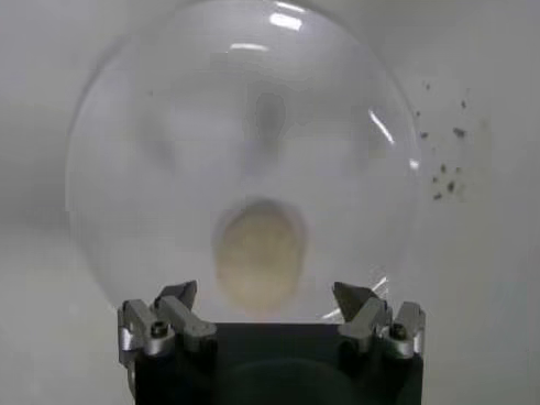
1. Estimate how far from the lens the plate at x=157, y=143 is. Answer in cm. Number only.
31.0
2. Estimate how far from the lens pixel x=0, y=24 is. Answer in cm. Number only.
28.6
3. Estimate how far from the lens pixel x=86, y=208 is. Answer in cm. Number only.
28.5
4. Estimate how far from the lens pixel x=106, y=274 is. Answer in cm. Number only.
28.6
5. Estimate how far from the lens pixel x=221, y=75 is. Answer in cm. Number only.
31.7
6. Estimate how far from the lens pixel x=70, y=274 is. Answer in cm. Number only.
30.5
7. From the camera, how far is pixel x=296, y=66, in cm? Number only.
32.8
